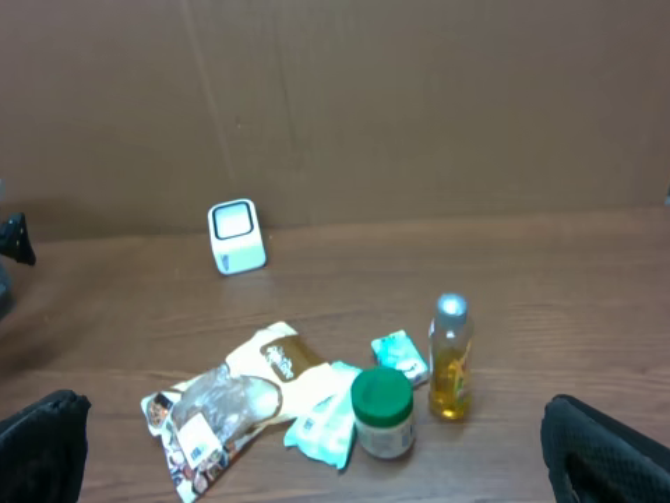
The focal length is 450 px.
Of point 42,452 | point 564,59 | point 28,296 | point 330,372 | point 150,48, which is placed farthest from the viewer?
point 28,296

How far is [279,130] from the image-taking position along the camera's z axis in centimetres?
82.4

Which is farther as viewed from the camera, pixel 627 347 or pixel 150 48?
pixel 150 48

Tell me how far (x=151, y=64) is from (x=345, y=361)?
0.604 m

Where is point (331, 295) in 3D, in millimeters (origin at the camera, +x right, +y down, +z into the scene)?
(-6, 72, 747)

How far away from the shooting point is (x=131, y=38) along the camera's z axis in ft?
2.494

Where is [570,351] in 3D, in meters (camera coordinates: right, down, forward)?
(0.304, 0.129, 0.590)

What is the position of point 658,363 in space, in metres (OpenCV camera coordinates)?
(0.394, 0.137, 0.557)

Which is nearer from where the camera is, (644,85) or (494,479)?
(494,479)

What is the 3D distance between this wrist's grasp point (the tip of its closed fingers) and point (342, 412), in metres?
0.468

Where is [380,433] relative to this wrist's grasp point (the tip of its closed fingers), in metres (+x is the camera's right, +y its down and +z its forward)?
(0.049, 0.153, 0.373)

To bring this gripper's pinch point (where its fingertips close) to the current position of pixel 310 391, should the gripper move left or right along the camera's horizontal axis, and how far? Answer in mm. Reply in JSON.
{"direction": "left", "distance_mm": 28}

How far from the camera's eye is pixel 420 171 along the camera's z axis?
2.743 feet

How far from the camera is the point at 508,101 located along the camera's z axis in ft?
2.449

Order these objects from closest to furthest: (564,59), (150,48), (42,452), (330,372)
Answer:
(42,452) < (330,372) < (564,59) < (150,48)

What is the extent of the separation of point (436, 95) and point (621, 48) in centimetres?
27.6

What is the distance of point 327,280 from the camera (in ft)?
2.569

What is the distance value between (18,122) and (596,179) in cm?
110.5

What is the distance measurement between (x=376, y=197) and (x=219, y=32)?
0.398 meters

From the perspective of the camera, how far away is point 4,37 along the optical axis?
785mm

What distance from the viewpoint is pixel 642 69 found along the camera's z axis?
0.694 m

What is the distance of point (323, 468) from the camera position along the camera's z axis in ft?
1.662

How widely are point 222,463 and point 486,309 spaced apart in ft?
1.364

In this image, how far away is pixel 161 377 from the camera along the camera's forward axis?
648mm

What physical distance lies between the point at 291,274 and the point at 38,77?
1.965 ft

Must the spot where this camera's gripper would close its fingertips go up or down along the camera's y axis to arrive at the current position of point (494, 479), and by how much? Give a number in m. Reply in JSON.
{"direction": "down", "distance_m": 0.202}
